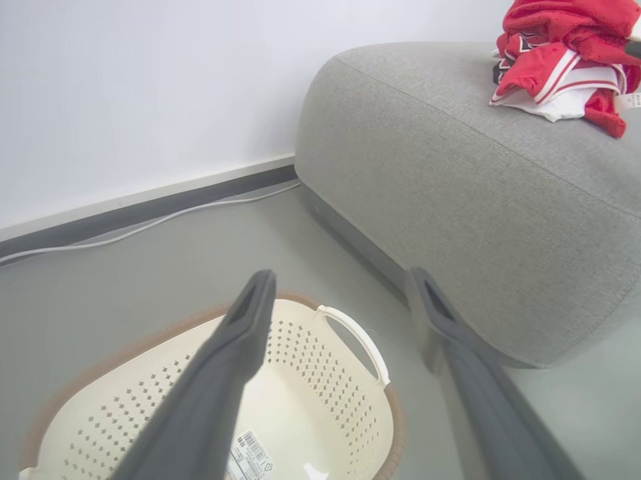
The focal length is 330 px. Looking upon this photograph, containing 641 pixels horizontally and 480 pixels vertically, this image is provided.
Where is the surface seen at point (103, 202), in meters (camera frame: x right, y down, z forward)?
(-0.368, -0.064, 0.582)

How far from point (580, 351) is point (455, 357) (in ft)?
1.326

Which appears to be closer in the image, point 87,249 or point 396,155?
point 396,155

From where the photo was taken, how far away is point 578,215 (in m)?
0.291

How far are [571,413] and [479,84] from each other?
0.503 m

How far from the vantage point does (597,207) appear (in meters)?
0.284

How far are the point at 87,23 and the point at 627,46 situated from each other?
0.612 metres

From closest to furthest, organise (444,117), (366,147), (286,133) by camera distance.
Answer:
(444,117) < (366,147) < (286,133)

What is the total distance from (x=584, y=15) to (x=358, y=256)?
0.471 metres

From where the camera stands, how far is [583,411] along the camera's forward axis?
0.446m

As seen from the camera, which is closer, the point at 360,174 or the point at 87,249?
the point at 360,174

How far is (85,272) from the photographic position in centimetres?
53.8

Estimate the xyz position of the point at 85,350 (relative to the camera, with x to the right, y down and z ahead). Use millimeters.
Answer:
(-315, 149, 446)

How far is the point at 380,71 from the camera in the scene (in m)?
0.455

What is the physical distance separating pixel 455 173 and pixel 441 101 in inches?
3.77

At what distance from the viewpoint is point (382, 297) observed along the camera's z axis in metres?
0.574

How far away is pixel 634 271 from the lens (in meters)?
0.277

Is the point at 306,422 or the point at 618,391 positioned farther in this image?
the point at 618,391

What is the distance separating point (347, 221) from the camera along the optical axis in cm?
55.0

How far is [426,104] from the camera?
0.399 meters

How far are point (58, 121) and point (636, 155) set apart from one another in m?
0.730

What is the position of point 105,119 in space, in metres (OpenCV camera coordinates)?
(-0.322, -0.182, 0.514)

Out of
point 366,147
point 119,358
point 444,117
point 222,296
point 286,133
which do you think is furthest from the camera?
point 286,133
